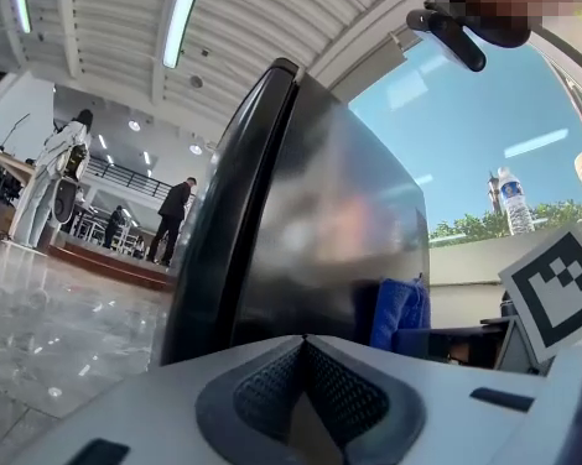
If you stretched a string from point [171, 90] straight to point [327, 330], how long would it be (inches)? Roughly is fine. Format: JSON
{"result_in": 160}
Need depth of point [382, 151] from the camera. Measure in inches. Roughly is fine. Format: JSON
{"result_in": 11}
I'd like the distance from the camera to point [354, 306]. Measure in inches. Roughly is fine. Format: JSON
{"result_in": 6}
I wonder if point [171, 90] is further away from the camera than point [391, 119]. Format: JSON
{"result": true}
I want to know how far point [203, 324] is from the camera. Measure in inches. Roughly is fine. Format: JSON
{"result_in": 4}
Does the camera see point [327, 330] at a greater distance than point [341, 145]? Format: JSON
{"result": false}
